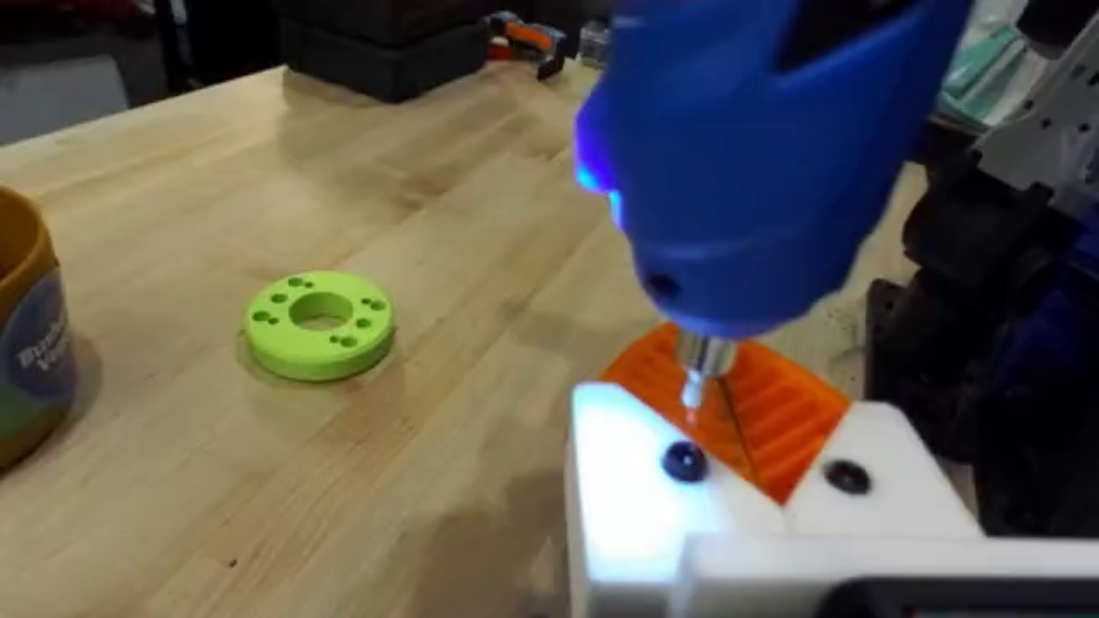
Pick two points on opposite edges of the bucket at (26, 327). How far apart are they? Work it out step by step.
Actual span ≈ 11.3 cm
Edges: (38, 210), (38, 445)
Apparent span = 445 - 210 = 235 px
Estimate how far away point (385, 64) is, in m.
0.692
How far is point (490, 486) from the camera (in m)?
0.334
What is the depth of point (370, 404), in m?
0.365
